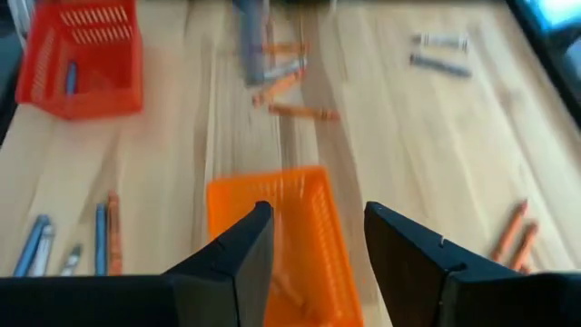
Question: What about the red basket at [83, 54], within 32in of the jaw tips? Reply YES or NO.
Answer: YES

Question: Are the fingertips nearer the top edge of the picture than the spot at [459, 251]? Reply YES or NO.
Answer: YES

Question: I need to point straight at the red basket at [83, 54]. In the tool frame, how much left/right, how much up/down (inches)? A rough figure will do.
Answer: left by 12in, up by 2in

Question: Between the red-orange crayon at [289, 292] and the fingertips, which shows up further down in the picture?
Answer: the red-orange crayon at [289, 292]

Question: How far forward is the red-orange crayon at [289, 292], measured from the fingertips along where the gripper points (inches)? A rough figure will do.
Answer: 5in

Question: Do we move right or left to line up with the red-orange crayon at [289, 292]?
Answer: left

